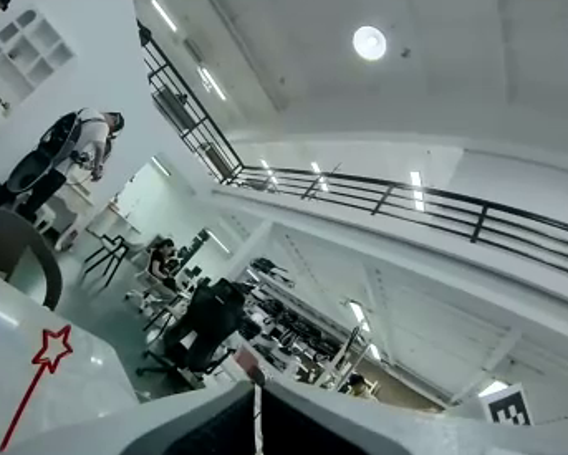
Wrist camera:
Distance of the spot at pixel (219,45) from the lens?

5.53 m

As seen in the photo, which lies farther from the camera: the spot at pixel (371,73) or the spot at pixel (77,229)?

The spot at pixel (371,73)

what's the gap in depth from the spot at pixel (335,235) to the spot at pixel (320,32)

1.10 m

